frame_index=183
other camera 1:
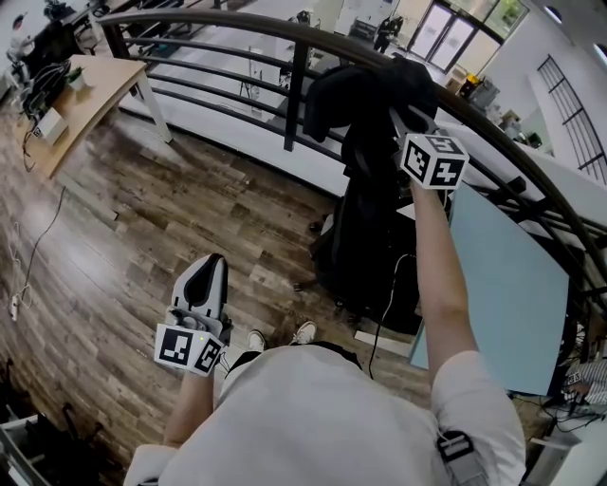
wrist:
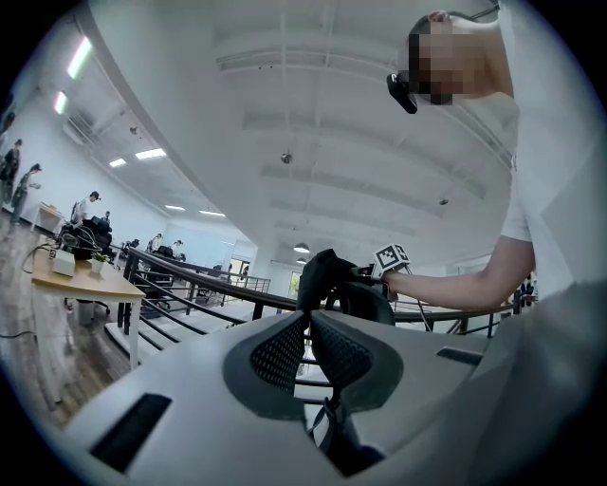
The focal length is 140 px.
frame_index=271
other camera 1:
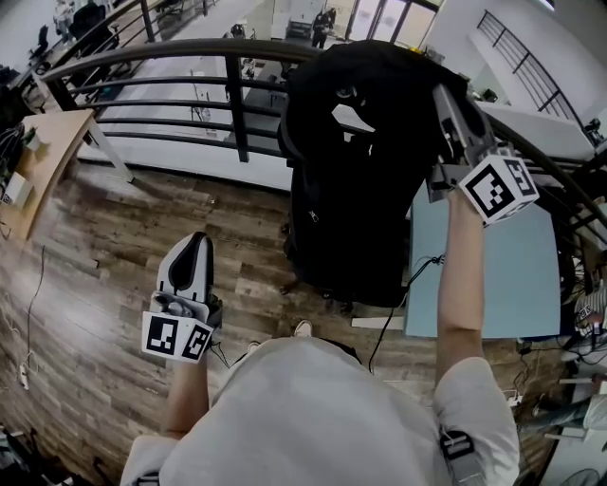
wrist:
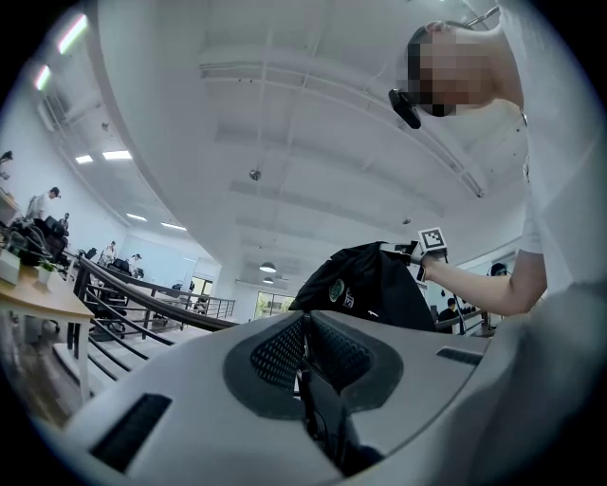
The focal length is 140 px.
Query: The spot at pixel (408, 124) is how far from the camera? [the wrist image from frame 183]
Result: Depth: 161 cm.
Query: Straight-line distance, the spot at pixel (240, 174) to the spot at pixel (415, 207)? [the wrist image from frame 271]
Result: Around 438 cm.
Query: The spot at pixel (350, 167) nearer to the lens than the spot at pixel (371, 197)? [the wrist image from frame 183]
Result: Yes
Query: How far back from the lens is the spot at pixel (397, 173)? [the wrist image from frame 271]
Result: The camera is 242 cm from the spot at pixel (397, 173).
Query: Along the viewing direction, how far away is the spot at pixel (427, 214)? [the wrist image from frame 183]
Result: It's roughly 352 cm from the lens.
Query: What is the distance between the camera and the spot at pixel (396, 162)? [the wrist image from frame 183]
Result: Roughly 243 cm.
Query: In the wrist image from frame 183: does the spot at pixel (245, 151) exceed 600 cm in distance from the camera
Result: No
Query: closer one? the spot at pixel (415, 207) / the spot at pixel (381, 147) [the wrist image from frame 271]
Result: The spot at pixel (381, 147), by the look of it.
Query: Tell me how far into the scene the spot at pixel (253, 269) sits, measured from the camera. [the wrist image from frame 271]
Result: About 694 cm from the camera.
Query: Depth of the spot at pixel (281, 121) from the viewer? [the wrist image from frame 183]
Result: It's about 209 cm away.
